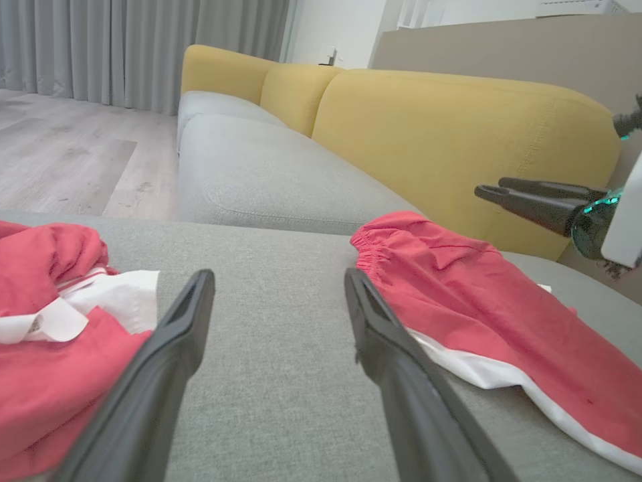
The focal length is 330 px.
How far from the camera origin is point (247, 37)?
3166mm

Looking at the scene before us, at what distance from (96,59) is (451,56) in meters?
3.027

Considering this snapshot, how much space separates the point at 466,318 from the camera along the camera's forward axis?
10.79 inches

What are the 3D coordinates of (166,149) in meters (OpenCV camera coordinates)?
(-0.972, -0.582, 1.982)

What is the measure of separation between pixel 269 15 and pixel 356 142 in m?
2.701

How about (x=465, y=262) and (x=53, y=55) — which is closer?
(x=465, y=262)

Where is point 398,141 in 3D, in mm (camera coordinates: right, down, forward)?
(234, -301, 1038)

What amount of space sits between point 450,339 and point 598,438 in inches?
4.46

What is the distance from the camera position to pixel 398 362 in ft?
0.242

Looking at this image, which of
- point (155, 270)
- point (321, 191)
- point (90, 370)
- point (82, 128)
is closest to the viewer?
point (90, 370)

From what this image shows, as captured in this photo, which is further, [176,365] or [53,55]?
[53,55]

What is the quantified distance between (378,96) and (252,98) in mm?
1712

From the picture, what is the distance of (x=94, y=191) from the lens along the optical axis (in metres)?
1.219

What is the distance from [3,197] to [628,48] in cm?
184.0

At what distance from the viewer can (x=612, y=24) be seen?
833mm

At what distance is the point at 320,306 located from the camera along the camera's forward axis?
28.6 centimetres

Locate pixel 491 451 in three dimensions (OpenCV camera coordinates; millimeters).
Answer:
(29, 36, 57)

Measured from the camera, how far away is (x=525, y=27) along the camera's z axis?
1.046 meters

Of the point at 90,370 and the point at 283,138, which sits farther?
the point at 283,138

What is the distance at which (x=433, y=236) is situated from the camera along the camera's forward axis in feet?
1.177

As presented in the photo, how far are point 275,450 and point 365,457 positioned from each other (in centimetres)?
5.2

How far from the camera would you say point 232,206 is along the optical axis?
0.579 meters

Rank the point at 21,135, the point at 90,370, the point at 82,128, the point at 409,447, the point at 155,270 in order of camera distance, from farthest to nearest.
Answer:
the point at 82,128
the point at 21,135
the point at 155,270
the point at 90,370
the point at 409,447
